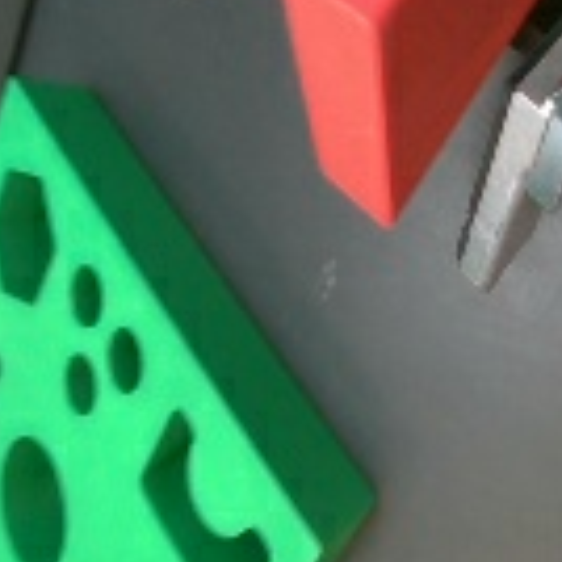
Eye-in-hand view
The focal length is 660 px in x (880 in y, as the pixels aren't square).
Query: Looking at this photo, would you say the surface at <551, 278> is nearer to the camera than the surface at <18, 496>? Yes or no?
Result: Yes.
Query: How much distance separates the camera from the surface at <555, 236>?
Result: Estimated at 240 mm.
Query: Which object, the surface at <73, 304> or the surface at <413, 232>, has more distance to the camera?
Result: The more distant is the surface at <73, 304>.
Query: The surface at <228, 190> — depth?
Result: That's 319 mm.
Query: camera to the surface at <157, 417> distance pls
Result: Its depth is about 285 mm.
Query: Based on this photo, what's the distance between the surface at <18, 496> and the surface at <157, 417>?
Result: My estimate is 123 mm.
